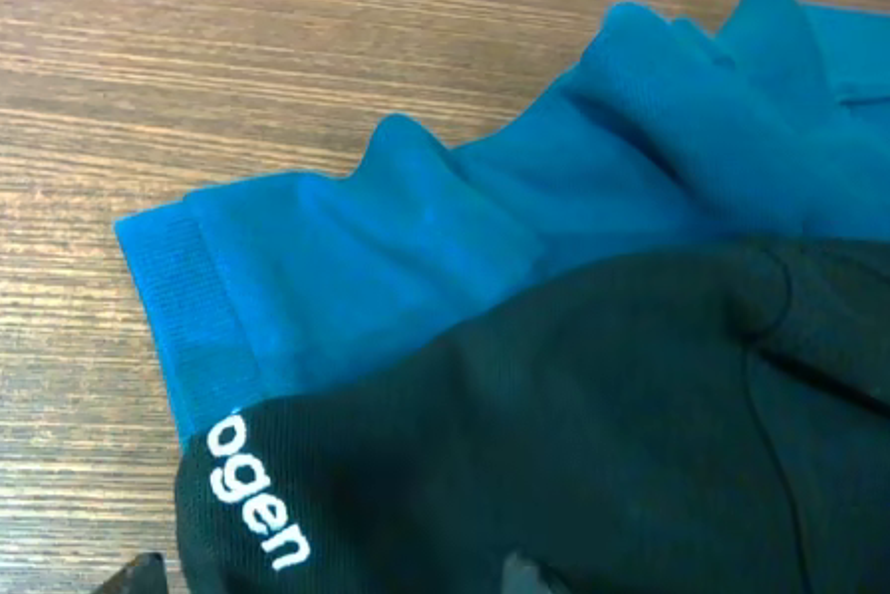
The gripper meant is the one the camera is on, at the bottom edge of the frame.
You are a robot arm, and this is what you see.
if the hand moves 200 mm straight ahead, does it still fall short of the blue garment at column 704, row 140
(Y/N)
N

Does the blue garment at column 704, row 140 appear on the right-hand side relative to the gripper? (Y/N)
Y

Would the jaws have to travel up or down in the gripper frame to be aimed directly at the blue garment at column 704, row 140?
up

